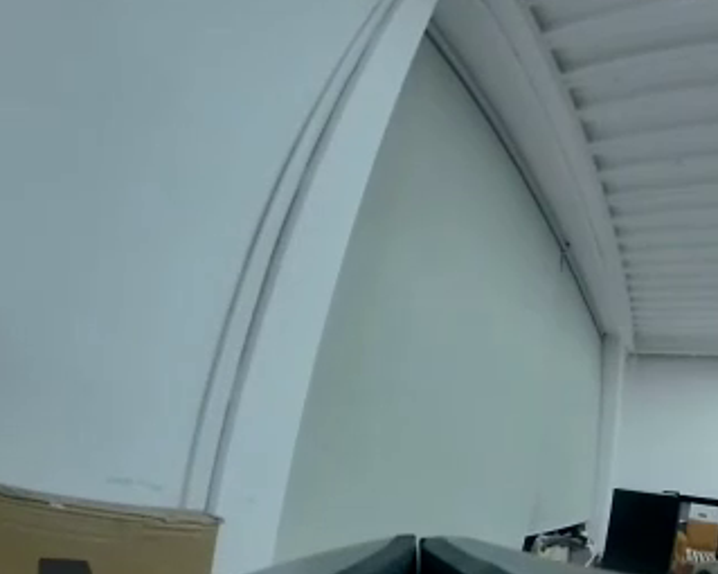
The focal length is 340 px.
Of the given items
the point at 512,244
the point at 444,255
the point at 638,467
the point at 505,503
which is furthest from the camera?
the point at 638,467

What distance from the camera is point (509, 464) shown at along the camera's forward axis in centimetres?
131.8

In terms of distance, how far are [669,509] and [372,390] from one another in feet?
5.923

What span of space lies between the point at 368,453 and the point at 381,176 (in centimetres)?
74.9

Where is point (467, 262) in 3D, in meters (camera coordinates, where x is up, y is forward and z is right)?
(0.102, 1.238, 0.396)

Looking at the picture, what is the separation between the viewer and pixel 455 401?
1075 mm

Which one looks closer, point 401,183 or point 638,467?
point 401,183

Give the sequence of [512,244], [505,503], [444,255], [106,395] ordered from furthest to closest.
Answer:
[512,244] → [505,503] → [444,255] → [106,395]

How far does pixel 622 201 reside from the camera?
212.7cm

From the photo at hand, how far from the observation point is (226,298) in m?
0.434

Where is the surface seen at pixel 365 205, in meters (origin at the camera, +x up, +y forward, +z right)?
(0.212, 0.909, 0.015)

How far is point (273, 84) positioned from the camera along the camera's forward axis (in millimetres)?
537

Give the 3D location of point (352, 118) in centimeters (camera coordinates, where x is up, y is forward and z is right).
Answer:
(29.7, 59.9, -1.8)

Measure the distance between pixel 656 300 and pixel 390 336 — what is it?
376.2cm

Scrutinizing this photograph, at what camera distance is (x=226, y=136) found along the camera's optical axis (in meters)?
0.471

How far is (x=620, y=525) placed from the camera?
118.0cm

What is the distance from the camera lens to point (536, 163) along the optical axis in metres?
1.780

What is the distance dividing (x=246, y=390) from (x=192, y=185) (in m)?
0.265

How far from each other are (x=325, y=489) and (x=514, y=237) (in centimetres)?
146.0

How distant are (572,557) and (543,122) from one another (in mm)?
2549

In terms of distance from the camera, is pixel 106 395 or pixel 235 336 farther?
pixel 235 336

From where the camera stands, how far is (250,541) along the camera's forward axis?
0.347 metres

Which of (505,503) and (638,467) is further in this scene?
(638,467)
